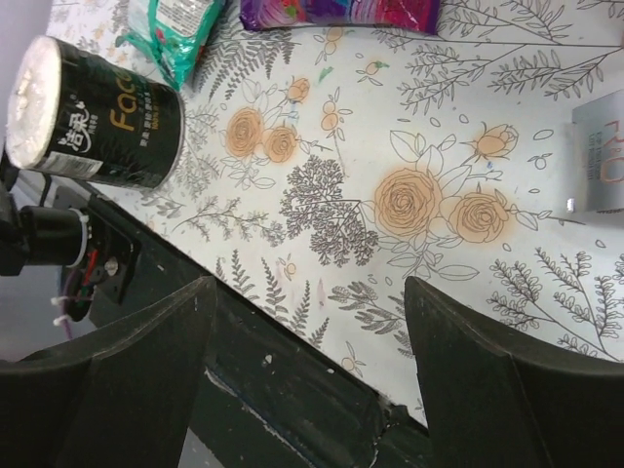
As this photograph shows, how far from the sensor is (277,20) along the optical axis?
266mm

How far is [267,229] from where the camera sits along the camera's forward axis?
0.916ft

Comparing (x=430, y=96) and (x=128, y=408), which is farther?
(x=430, y=96)

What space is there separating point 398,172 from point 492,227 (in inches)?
2.42

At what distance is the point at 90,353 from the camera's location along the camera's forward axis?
0.245ft

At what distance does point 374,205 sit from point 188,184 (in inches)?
7.12

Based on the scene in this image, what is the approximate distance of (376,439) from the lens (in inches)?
8.74

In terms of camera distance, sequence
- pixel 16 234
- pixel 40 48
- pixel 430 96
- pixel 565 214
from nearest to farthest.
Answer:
pixel 565 214 → pixel 430 96 → pixel 40 48 → pixel 16 234

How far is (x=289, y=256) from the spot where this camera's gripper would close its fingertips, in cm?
11.8

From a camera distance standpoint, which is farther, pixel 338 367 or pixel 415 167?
pixel 338 367

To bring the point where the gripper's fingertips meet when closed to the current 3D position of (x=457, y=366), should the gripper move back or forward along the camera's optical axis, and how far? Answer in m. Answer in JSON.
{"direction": "back", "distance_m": 0.055}

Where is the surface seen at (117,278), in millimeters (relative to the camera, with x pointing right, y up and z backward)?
(-198, -41, -386)

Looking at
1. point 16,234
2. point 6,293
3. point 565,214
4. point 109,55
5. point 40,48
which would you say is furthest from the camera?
point 6,293

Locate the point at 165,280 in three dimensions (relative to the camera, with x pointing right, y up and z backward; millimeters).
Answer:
(-135, -39, -351)

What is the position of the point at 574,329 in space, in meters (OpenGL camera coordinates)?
(0.118, -0.041, -0.171)

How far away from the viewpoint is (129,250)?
37.7 cm

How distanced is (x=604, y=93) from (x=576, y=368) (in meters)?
0.163

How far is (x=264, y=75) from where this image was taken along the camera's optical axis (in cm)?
29.1

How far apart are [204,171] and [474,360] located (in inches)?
11.18

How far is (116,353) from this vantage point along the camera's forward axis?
0.076 meters

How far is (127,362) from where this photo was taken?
0.079m

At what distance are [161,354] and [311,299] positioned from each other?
16.2 centimetres

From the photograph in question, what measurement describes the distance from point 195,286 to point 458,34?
19.3 cm

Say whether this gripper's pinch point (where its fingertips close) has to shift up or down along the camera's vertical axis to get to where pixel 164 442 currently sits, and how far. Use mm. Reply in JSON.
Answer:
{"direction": "down", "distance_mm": 34}

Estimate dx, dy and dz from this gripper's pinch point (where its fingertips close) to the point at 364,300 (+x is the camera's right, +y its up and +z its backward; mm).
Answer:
(33, -19, -82)

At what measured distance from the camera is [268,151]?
0.284 metres
